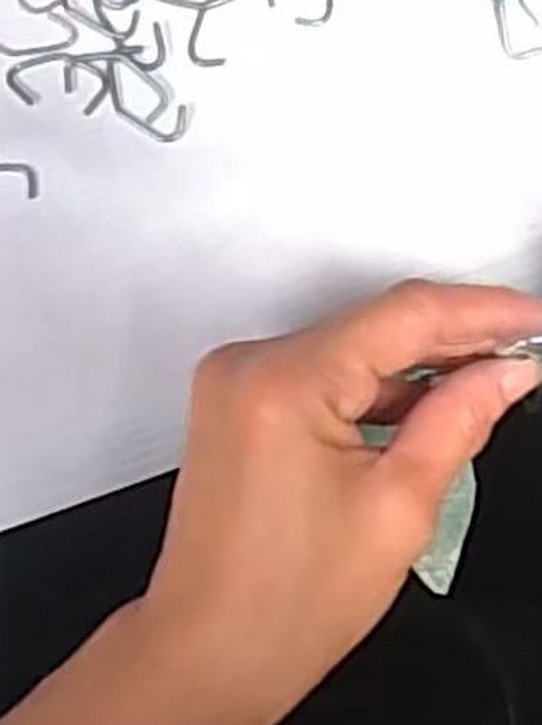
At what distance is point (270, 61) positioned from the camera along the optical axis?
0.32 metres

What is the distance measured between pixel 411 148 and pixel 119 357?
0.366 feet

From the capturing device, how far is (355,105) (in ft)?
1.05

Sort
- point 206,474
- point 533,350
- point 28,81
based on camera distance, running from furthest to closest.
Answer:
point 28,81, point 533,350, point 206,474

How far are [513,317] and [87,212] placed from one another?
0.432 ft

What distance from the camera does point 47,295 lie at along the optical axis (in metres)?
0.31

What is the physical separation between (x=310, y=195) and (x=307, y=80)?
0.04 meters

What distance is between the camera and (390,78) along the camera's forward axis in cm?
32.1

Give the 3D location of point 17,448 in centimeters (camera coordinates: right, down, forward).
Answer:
(-7.6, 2.5, 30.9)

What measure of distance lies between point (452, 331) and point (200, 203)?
10.1 cm

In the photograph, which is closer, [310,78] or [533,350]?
[533,350]

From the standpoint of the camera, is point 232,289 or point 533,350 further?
point 232,289

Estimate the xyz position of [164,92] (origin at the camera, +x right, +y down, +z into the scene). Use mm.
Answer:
(-33, -84, 314)

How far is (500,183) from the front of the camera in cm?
32.0

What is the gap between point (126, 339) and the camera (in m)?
0.31

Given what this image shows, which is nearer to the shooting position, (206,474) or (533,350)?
(206,474)

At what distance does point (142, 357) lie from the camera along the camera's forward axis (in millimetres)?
308

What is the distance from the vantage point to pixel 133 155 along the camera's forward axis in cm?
31.3

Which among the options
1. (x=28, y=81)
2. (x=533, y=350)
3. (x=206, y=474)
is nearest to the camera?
(x=206, y=474)

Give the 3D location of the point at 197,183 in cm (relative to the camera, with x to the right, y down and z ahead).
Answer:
(-2.3, -5.5, 31.3)

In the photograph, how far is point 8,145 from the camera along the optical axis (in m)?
0.31

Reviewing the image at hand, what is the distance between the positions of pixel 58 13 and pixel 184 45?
41 mm

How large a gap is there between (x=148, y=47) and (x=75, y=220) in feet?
0.20
